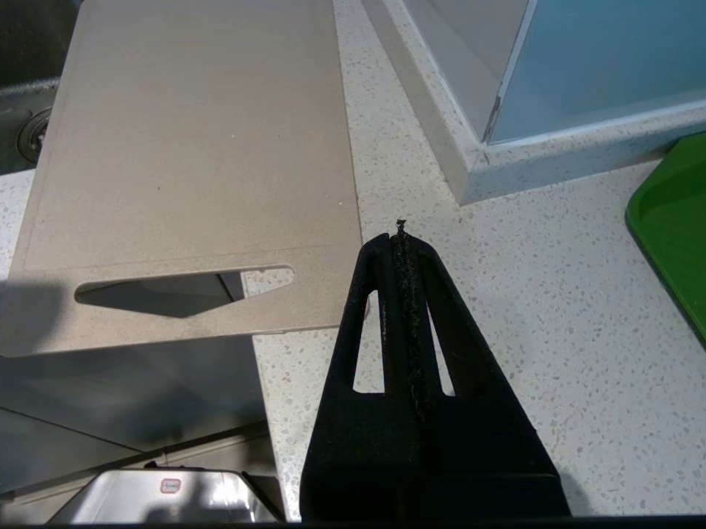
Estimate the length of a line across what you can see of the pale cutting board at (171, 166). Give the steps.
Physical size: about 24.6 cm
Endpoints: (34, 179), (349, 151)
Size in the image = sqrt((349 - 34)^2 + (179 - 151)^2) = 316 px
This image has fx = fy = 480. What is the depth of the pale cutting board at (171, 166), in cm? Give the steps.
Depth = focal length * physical size / size in the image = 480 * 24.6 / 316 = 37.4 cm
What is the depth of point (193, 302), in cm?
33.0
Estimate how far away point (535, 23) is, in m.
0.25
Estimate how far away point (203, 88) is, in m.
0.41
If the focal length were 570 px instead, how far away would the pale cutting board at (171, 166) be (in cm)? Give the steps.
Depth = focal length * physical size / size in the image = 570 * 24.6 / 316 = 44.4 cm
